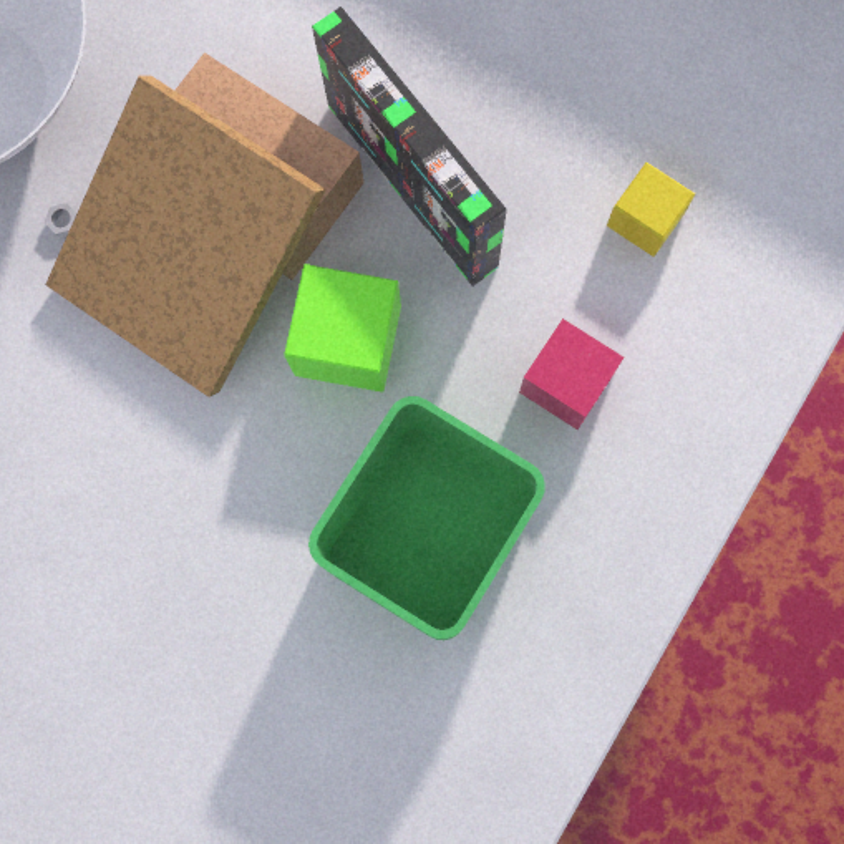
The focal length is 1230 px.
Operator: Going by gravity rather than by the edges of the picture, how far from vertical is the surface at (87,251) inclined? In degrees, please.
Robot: 59°
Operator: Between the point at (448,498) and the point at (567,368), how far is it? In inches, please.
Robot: 3.6 inches
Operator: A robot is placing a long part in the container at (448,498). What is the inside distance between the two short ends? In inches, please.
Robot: 3.3 inches
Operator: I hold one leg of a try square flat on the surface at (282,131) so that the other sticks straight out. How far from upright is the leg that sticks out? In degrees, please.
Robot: 0°
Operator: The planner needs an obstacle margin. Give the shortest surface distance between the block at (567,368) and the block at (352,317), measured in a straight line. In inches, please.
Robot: 2.8 inches
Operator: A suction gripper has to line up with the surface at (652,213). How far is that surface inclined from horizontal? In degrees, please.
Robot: 0°
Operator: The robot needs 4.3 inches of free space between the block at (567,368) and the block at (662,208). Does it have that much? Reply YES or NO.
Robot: NO
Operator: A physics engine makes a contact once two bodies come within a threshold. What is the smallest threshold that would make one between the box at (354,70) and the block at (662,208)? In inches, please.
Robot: 2.5 inches
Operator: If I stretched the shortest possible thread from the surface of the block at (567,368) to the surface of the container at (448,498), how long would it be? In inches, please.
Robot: 1.6 inches
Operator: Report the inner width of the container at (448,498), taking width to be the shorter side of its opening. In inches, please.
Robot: 3.0 inches
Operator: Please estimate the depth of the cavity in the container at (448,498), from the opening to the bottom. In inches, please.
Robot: 2.7 inches
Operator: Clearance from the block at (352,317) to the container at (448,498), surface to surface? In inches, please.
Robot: 0.9 inches
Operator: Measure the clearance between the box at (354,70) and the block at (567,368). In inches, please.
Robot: 1.9 inches
